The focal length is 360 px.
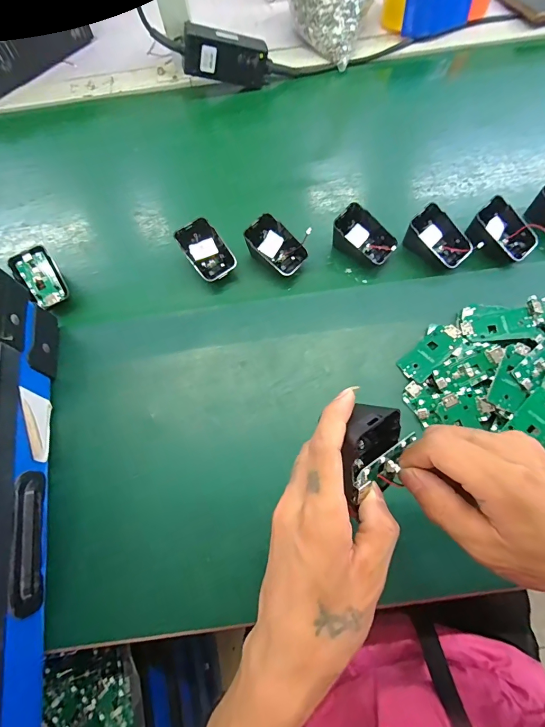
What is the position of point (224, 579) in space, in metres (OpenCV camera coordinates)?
(-0.040, 0.182, 0.307)

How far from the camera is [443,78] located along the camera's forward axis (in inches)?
23.09

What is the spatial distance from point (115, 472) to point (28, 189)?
1.428 ft

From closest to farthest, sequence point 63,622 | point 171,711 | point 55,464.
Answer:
1. point 63,622
2. point 55,464
3. point 171,711

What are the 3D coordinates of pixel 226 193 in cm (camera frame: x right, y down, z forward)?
(-8.3, -30.4, 65.2)

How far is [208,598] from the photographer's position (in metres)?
0.30

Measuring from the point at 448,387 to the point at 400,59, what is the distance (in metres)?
0.55

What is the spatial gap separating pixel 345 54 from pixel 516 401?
1.813ft

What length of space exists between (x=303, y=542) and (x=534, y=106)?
72.0cm

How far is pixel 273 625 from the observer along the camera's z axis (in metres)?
0.20

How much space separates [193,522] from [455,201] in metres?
0.47

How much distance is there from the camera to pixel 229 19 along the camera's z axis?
0.60 meters

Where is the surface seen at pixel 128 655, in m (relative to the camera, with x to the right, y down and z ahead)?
(-0.133, 0.270, 0.337)

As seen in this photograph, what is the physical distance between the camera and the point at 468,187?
45.3 cm

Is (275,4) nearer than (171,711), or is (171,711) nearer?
(171,711)

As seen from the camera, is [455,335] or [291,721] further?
[455,335]

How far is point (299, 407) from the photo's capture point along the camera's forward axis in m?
0.36

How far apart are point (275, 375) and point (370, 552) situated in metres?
0.20

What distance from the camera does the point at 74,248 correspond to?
0.45 metres

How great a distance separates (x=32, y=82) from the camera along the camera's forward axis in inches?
23.06

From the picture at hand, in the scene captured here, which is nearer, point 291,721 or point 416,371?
point 291,721

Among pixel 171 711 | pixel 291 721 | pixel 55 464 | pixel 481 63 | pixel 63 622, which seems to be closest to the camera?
pixel 291 721

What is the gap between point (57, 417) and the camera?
360 millimetres
